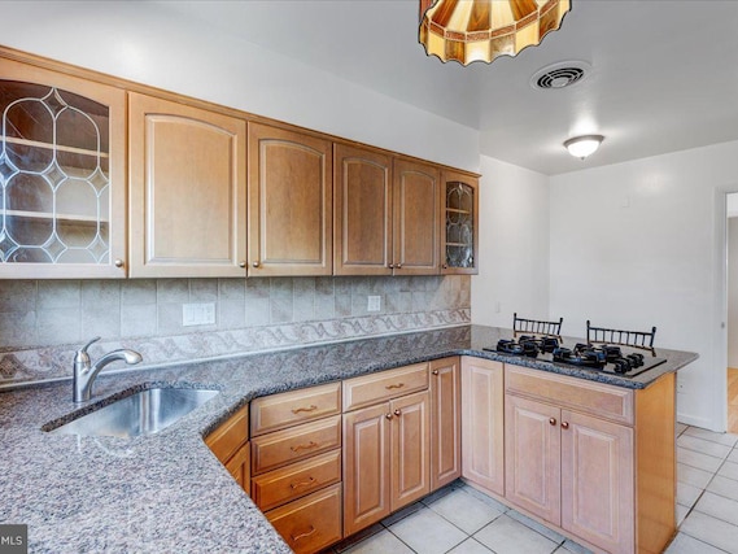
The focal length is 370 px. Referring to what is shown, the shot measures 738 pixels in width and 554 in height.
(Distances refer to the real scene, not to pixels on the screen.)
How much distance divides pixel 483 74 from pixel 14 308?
8.16ft

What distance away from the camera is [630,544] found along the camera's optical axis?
5.58ft

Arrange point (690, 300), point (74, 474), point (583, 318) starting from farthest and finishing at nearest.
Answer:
point (583, 318) → point (690, 300) → point (74, 474)

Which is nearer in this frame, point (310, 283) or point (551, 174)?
point (310, 283)

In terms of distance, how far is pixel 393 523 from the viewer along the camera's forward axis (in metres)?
2.04

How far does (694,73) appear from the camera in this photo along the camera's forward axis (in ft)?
6.99

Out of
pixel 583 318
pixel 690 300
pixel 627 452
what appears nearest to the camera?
pixel 627 452

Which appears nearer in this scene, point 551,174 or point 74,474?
point 74,474

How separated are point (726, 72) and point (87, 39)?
309 cm

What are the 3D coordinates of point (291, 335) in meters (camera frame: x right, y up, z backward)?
(-0.46, -0.34, -2.16)

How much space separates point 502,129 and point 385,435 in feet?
7.78

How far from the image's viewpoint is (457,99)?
7.90 ft

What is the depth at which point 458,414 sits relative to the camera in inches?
90.9

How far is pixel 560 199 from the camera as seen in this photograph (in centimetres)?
430

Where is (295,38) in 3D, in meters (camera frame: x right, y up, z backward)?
(-0.35, 1.12, -1.75)

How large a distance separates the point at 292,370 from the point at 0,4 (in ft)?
5.55

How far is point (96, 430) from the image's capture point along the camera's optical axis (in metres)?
1.26

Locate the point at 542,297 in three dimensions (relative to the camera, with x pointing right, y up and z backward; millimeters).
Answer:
(1924, -231, -4259)

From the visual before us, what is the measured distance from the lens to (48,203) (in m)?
1.25

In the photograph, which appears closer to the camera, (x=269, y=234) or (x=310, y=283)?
(x=269, y=234)

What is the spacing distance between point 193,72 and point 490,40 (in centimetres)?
123

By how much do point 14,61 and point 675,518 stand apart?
3567 mm

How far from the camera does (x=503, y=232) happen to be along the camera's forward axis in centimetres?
375
